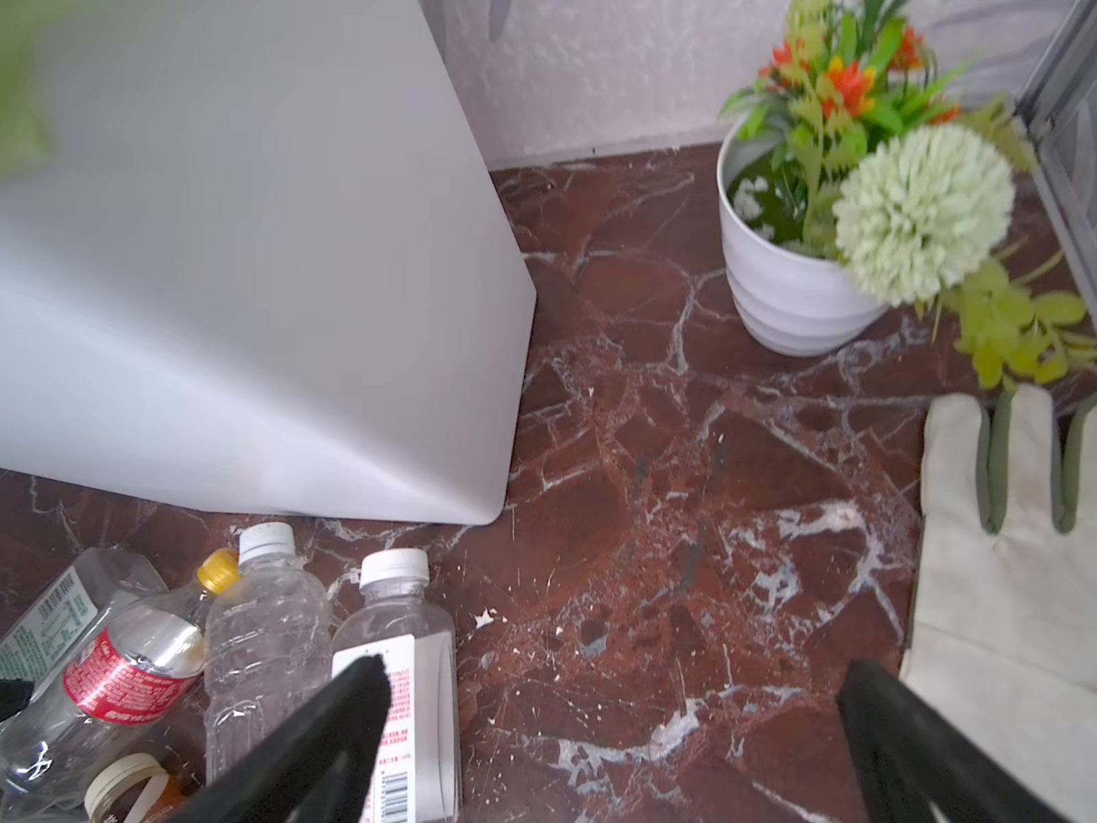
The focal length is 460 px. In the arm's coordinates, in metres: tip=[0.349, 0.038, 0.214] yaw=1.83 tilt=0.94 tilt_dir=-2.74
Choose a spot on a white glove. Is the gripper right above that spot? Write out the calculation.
White glove: pixel (1072, 605)
Going straight down, the gripper lands at: (669, 664)
Gap right in the picture ~ 0.210 m
Gap up in the picture ~ 0.025 m
Picture right, in the arm's axes = (cos(yaw), sin(yaw)) = (cos(1.83), sin(1.83)) = (-0.256, 0.967)
Picture up, in the arm's axes = (-sin(yaw), cos(yaw)) = (-0.967, -0.256)
Move = gap right * picture right + gap up * picture up = 0.210 * (-0.256, 0.967) + 0.025 * (-0.967, -0.256) = (-0.078, 0.197) m
New position = tip + move = (0.349, 0.038) + (-0.078, 0.197) = (0.271, 0.235) m
Distance to move = sqrt((-0.078)**2 + 0.197**2) = 0.212 m
Lined up (within 0.02 m)? 0.212 >= 0.02, so no
